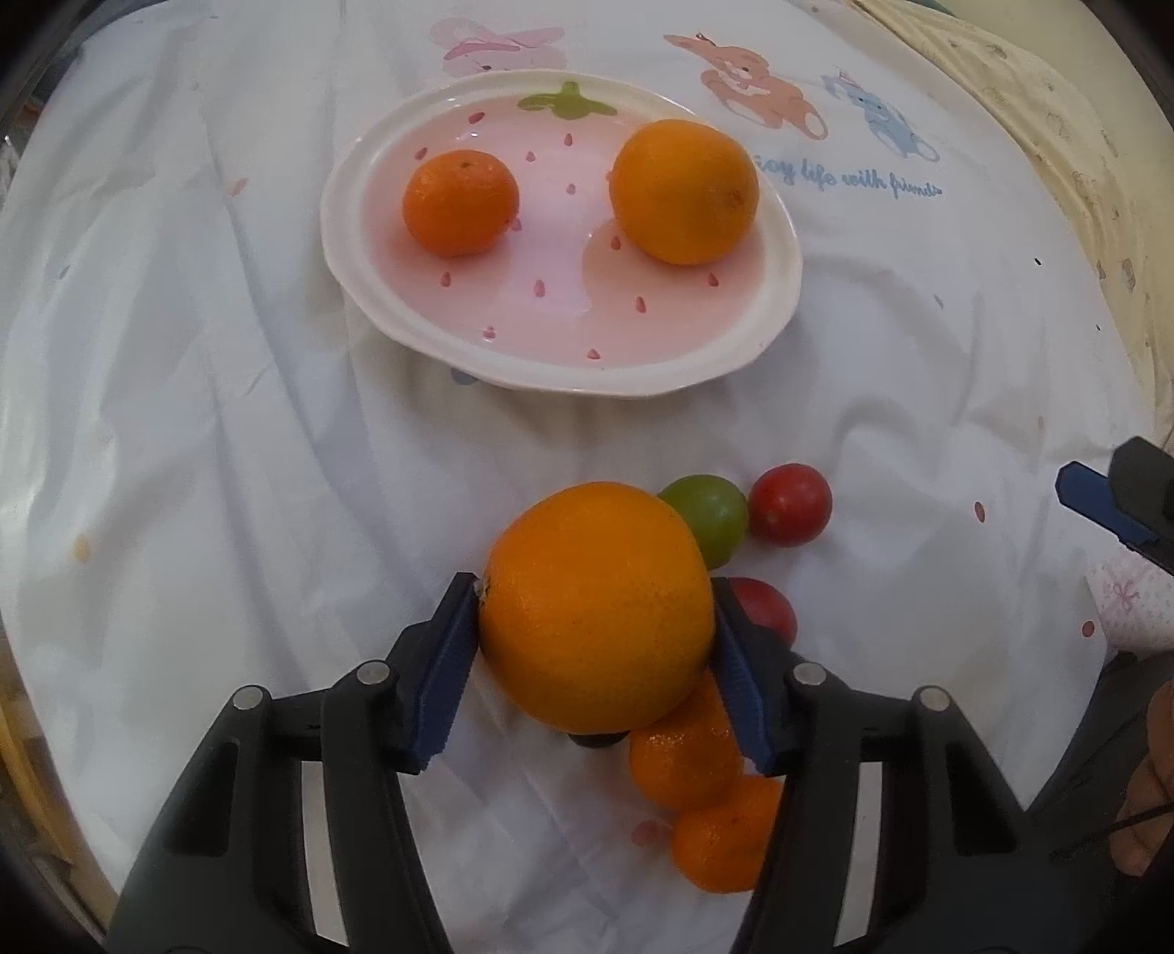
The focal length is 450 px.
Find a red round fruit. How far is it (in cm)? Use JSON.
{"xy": [790, 504], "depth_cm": 14.2}
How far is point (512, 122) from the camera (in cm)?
17.7
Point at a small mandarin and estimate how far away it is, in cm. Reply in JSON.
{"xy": [460, 203], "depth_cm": 13.4}
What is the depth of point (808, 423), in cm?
16.7
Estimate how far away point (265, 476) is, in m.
0.114
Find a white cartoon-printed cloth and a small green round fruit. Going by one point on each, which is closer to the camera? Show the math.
White cartoon-printed cloth: at (221, 442), depth ≈ 11.1 cm
Small green round fruit: at (709, 515), depth ≈ 13.5 cm
Comparison: 11.1 < 13.5
Answer: white cartoon-printed cloth
